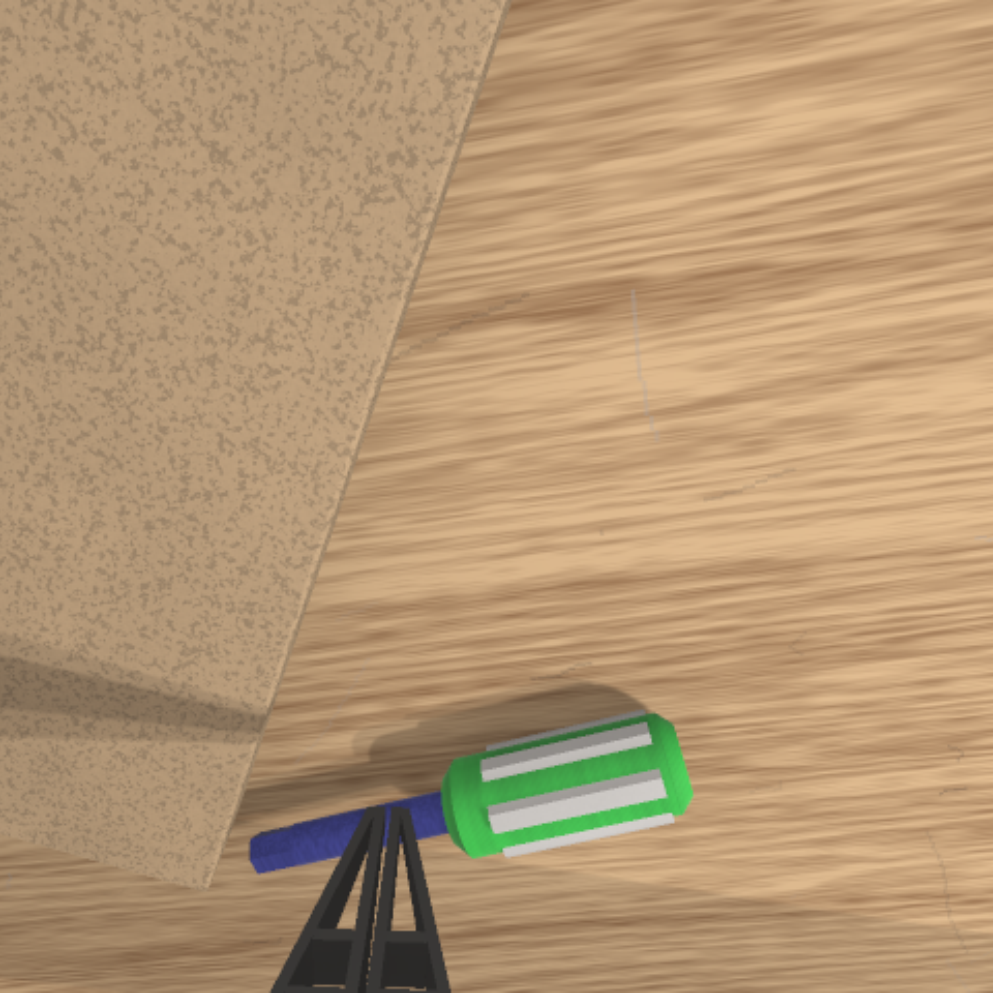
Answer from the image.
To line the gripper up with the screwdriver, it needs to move 2.5cm right.
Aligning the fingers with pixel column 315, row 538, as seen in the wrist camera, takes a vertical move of 4.4cm up.
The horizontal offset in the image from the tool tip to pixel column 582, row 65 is 3.1cm right.
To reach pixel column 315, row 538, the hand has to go left.
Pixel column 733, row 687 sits 7.8cm from the gripper's fingertips.
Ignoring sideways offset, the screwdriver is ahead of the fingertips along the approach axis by 1.8cm.
